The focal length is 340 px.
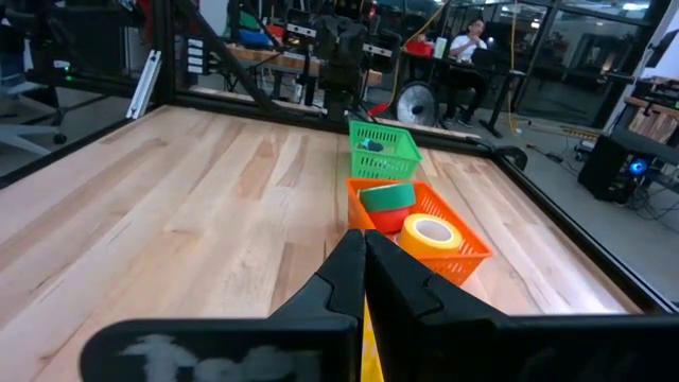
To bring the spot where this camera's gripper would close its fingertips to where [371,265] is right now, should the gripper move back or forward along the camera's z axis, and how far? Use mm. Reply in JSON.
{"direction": "back", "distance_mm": 20}

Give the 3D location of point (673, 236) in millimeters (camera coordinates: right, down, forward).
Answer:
(2418, 323, 2463)

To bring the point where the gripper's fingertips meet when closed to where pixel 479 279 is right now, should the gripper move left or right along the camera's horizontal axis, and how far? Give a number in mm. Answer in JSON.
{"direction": "right", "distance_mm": 147}

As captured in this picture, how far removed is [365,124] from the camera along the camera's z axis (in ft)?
2.108

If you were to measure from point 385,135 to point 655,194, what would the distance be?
3.584 metres

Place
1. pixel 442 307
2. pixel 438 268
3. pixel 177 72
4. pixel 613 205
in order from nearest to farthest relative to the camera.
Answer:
pixel 442 307 → pixel 438 268 → pixel 177 72 → pixel 613 205

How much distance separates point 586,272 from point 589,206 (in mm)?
2827

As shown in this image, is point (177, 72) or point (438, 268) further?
point (177, 72)

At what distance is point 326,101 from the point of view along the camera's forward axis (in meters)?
0.731

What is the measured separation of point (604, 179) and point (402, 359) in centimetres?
361.5

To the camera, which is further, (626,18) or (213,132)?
(626,18)

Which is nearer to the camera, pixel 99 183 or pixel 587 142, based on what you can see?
pixel 99 183

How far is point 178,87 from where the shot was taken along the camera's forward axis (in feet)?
2.428

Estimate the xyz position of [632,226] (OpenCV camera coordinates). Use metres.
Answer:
(2.158, 0.258, 2.492)

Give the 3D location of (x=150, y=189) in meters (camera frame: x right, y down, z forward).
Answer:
(-0.231, -0.002, 0.428)

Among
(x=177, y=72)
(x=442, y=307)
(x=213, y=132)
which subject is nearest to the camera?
(x=442, y=307)

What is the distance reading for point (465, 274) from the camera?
1.110 feet

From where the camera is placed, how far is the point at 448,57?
3.502 m

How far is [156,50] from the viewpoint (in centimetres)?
67.4

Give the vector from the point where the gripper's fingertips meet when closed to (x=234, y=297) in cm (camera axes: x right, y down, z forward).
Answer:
(-9.8, 7.4, 19.0)

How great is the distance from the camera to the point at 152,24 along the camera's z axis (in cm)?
65.5

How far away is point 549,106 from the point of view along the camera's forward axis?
3969 millimetres

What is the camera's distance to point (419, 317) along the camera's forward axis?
0.201 feet

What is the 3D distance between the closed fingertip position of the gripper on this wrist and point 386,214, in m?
0.277

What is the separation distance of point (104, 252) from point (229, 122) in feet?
1.360

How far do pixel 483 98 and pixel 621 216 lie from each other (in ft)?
5.629

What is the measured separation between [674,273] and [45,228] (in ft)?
9.288
